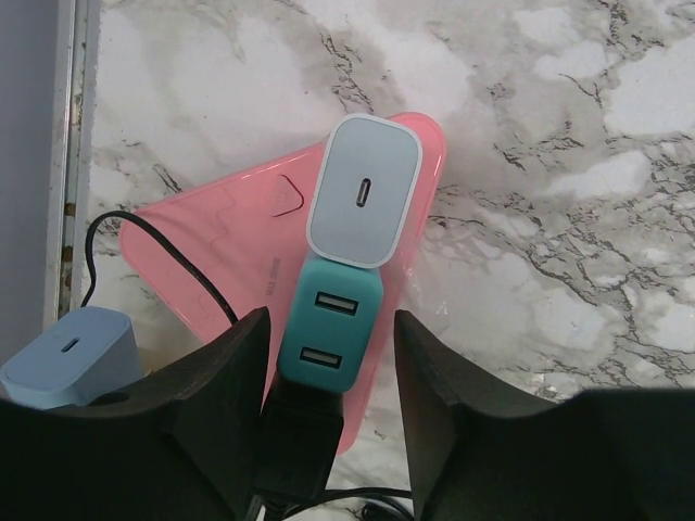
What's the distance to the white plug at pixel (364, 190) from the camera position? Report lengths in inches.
4.8 inches
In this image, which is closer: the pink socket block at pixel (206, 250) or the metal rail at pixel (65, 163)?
the pink socket block
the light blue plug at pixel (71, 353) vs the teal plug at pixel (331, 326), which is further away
the light blue plug
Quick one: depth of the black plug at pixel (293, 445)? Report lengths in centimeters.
13.2 centimeters
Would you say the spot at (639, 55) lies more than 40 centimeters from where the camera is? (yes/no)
no
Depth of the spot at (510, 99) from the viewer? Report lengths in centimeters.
18.1 centimeters
